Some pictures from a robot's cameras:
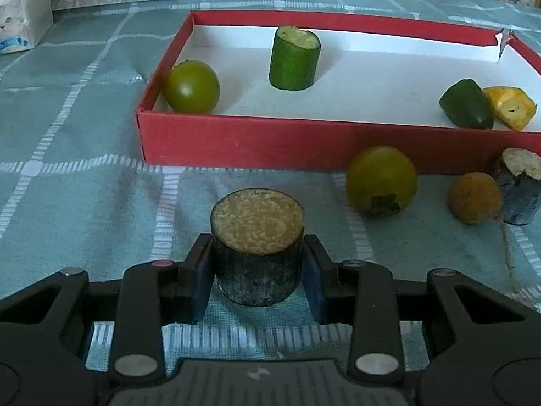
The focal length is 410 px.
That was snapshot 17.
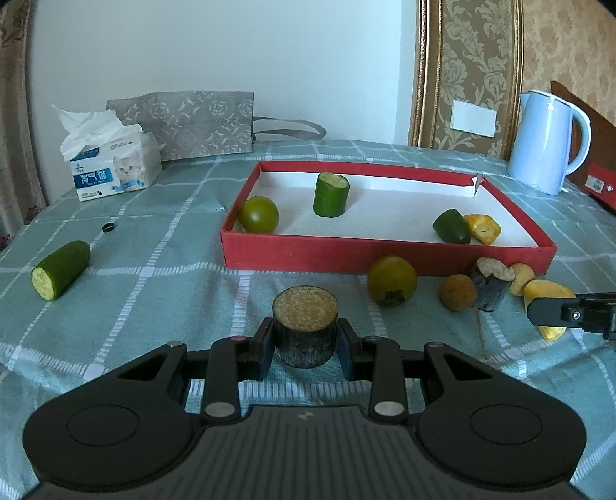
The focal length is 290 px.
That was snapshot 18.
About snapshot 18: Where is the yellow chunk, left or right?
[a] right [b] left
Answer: [a]
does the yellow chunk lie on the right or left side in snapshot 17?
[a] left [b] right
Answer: [b]
